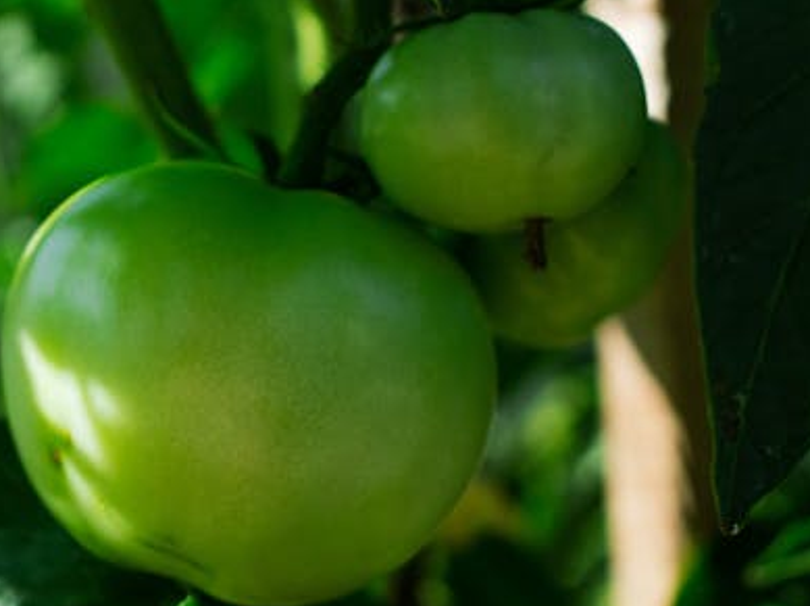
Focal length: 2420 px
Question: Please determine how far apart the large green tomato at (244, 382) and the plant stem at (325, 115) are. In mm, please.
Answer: 57

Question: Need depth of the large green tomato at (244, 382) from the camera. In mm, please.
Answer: 367

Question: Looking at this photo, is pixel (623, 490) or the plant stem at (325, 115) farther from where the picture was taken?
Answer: pixel (623, 490)

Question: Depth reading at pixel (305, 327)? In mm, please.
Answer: 371

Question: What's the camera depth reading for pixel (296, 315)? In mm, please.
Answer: 371

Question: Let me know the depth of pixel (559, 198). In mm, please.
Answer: 380

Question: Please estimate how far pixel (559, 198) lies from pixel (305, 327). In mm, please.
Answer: 45

